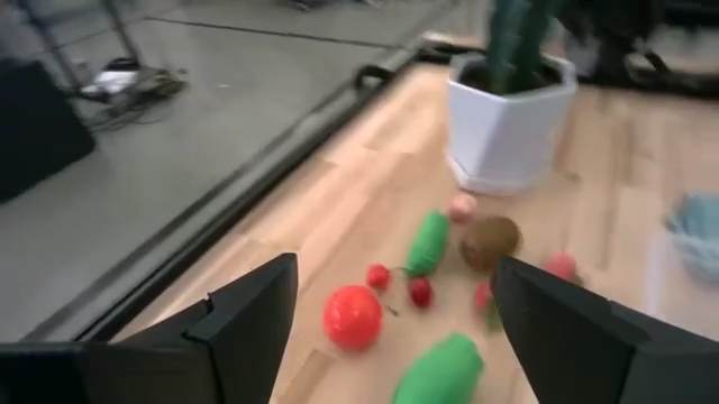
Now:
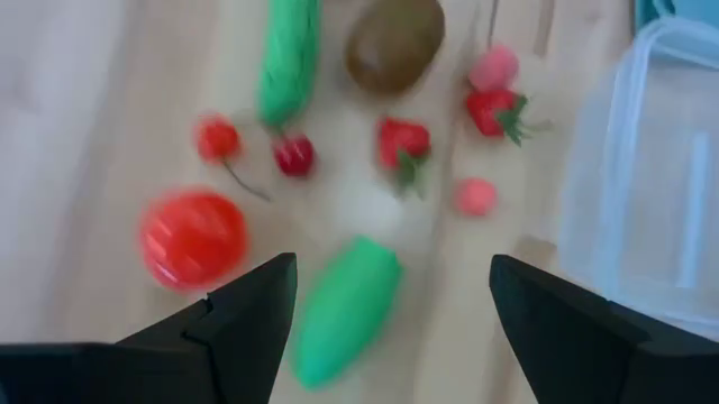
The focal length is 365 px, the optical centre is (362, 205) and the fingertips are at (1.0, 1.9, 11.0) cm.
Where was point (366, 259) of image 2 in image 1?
[451, 345]
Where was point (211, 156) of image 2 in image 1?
[372, 284]
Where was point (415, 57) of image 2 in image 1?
[501, 247]
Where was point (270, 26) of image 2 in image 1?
[420, 228]
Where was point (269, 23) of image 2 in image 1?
[420, 228]
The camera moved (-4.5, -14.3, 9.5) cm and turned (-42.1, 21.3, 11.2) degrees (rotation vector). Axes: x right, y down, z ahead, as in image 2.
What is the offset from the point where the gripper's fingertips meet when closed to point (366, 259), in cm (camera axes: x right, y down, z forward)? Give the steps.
In image 1: (451, 345)
Lens distortion: small
Without the rotation = (451, 345) rotated by (42.1, -21.3, -11.2) degrees = (305, 56)
Parallax in y = 56 − 259 = -203 px
Pixels from centre = 56 − 205 = -149 px
Depth = (focal length × move down − pixels from centre × move ahead) / parallax = (365 × (-14.3) − (-149) × 9.5) / (-203) = (-5219.5 − (-1415.5)) / (-203) = -3804 / (-203) = 18.7 cm
Right of the camera = (x − centre x) × depth / focal length = (366 − 362) × 18.7 / 365 = 0.2 cm
Down from the camera = (y − centre y) × depth / focal length = (259 − 205) × 18.7 / 365 = 2.8 cm
Offset = (right, down, depth) − fingertips = (0.2, 2.8, 18.7) − (1.0, 1.9, 11.0) = (-0.8, 0.9, 7.7) cm
Would closing now pinch that exact spot? no
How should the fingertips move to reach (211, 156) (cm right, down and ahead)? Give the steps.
In image 1: (372, 284)
Lens distortion: small
Without the rotation = (372, 284) rotated by (42.1, -21.3, -11.2) degrees = (204, 1)
Parallax in y = 1 − 156 = -155 px
Pixels from centre = 1 − 205 = -204 px
Depth = (focal length × move down − pixels from centre × move ahead) / parallax = (365 × (-14.3) − (-204) × 9.5) / (-155) = (-5219.5 − (-1938)) / (-155) = -3281.5 / (-155) = 21.2 cm
Right of the camera = (x − centre x) × depth / focal length = (211 − 362) × 21.2 / 365 = -8.8 cm
Down from the camera = (y − centre y) × depth / focal length = (156 − 205) × 21.2 / 365 = -2.8 cm
Offset = (right, down, depth) − fingertips = (-8.8, -2.8, 21.2) − (1.0, 1.9, 11.0) = (-9.8, -4.7, 10.2) cm
Would closing now pinch that exact spot? no
